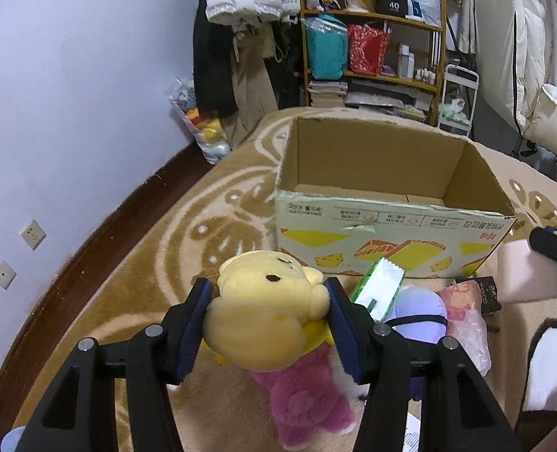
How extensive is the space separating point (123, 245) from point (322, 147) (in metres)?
0.985

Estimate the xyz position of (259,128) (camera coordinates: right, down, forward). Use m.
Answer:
(-0.046, -0.243, 0.574)

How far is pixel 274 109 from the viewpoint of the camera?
1118 mm

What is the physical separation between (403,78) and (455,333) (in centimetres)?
123.6

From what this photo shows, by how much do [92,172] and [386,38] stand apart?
141.1 centimetres

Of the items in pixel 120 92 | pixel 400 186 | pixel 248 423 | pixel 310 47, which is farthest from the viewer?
pixel 310 47

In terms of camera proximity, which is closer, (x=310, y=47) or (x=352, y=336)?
(x=352, y=336)

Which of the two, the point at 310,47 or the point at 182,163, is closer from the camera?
the point at 310,47

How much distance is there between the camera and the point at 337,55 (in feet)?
2.925

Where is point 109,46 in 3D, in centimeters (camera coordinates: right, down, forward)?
(-66.2, -71.1, 58.7)

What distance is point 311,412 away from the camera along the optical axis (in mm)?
128

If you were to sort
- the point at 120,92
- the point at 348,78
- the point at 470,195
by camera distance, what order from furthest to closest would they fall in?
the point at 348,78
the point at 120,92
the point at 470,195

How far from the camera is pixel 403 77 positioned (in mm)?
950

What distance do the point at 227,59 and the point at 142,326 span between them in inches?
41.33

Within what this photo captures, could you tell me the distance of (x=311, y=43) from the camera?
2.865 feet

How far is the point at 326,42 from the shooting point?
836 mm

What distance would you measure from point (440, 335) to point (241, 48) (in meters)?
1.159

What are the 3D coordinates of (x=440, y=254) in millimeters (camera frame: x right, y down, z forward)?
(158, 29, 199)

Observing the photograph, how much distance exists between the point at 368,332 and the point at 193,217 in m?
0.304

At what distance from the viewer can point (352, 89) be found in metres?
1.053

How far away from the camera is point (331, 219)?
188 mm

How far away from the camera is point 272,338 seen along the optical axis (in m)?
0.083

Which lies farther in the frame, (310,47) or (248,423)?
(310,47)
